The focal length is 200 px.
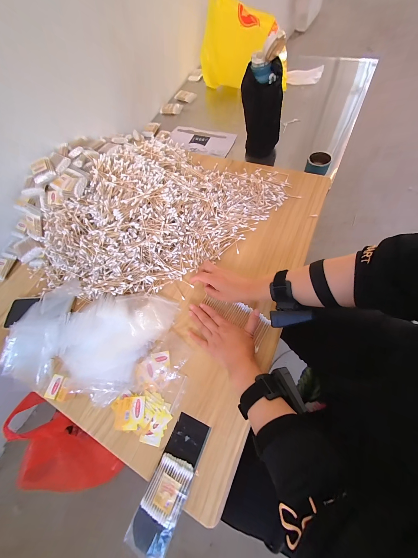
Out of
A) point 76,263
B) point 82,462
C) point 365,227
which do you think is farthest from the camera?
point 365,227

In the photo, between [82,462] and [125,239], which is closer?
[125,239]

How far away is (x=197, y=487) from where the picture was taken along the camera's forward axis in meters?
0.311

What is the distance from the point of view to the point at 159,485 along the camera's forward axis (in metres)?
0.315

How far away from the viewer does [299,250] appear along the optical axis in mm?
489

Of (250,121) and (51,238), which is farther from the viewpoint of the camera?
(250,121)

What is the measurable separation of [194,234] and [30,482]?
78.7 centimetres

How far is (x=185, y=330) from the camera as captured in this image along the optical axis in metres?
0.430

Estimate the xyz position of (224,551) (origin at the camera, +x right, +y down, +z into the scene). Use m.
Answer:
(0.055, 0.972, 0.707)

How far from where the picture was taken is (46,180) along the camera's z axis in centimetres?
54.4

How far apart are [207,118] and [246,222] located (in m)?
0.703

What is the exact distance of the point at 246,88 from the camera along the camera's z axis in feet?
1.790

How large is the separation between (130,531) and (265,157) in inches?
39.04

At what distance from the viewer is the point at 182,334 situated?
42.6cm

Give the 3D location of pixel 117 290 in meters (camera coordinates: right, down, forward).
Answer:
(-0.202, 0.026, 0.437)

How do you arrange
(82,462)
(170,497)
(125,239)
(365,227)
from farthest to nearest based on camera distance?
(365,227)
(82,462)
(125,239)
(170,497)

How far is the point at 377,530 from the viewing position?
161 millimetres

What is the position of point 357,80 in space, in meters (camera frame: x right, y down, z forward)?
(0.641, -0.853, 0.855)

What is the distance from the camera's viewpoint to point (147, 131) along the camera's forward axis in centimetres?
84.9

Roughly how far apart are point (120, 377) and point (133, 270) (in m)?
0.223

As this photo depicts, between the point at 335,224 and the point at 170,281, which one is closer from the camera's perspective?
the point at 170,281

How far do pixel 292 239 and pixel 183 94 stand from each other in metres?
0.971

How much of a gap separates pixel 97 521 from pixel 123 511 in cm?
13.3
